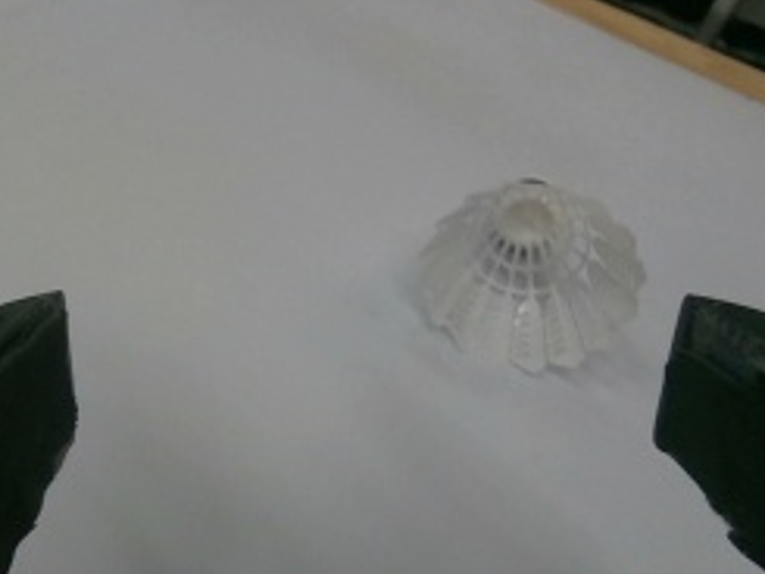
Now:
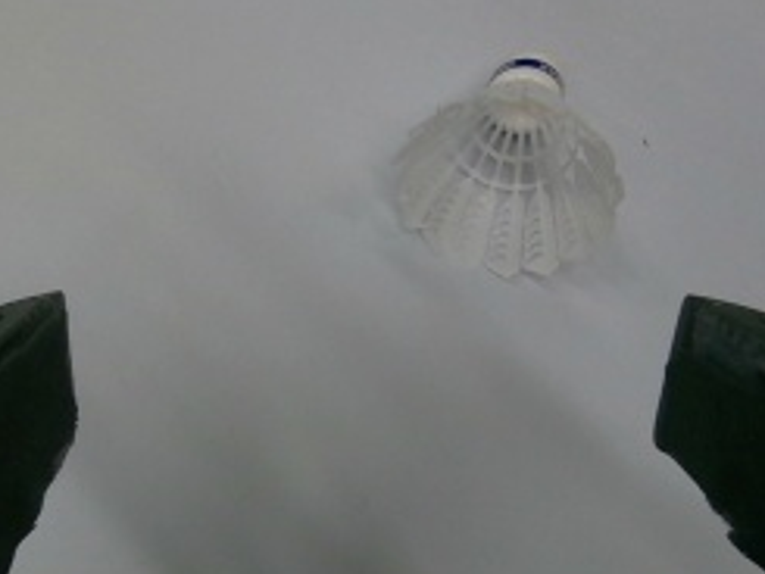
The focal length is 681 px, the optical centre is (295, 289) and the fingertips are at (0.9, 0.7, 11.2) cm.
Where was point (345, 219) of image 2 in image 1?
[368, 321]
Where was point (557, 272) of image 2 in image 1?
[583, 367]
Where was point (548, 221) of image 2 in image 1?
[568, 319]
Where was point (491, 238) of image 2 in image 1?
[513, 338]
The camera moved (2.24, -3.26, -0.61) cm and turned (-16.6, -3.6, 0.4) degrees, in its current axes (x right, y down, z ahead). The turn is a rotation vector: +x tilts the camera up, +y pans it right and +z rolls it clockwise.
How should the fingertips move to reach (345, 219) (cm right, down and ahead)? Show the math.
In image 1: (368, 321)
Lens distortion: small
Without the rotation = (368, 321) rotated by (16.6, 3.6, -0.4) degrees = (414, 119)
Disparity in y = 119 - 219 = -100 px
Pixels from centre = 119 - 289 = -170 px
Depth = (focal length * move down - pixels from centre * move ahead) / disparity = (681 * (-3.26) - (-170) * (-0.61)) / (-100) = (-2220.06 - 103.7) / (-100) = -2323.76 / (-100) = 23.2 cm
Right of the camera = (x - centre x) * depth / focal length = (345 - 295) * 23.2 / 681 = 1.7 cm
Down from the camera = (y - centre y) * depth / focal length = (219 - 289) * 23.2 / 681 = -2.4 cm
Offset = (right, down, depth) - fingertips = (1.7, -2.4, 23.2) - (0.9, 0.7, 11.2) = (0.8, -3.1, 12.0) cm
Would closing now pinch that exact spot? no
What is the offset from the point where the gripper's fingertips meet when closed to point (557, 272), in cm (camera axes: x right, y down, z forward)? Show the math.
In image 1: (583, 367)
Lens distortion: small
Without the rotation = (583, 367) rotated by (16.6, 3.6, -0.4) degrees = (638, 165)
Disparity in y = 165 - 272 = -107 px
Pixels from centre = 165 - 289 = -124 px
Depth = (focal length * move down - pixels from centre * move ahead) / disparity = (681 * (-3.26) - (-124) * (-0.61)) / (-107) = (-2220.06 - 75.64) / (-107) = -2295.7 / (-107) = 21.5 cm
Right of the camera = (x - centre x) * depth / focal length = (557 - 295) * 21.5 / 681 = 8.3 cm
Down from the camera = (y - centre y) * depth / focal length = (272 - 289) * 21.5 / 681 = -0.5 cm
Offset = (right, down, depth) - fingertips = (8.3, -0.5, 21.5) - (0.9, 0.7, 11.2) = (7.4, -1.2, 10.3) cm
Would closing now pinch that exact spot? no
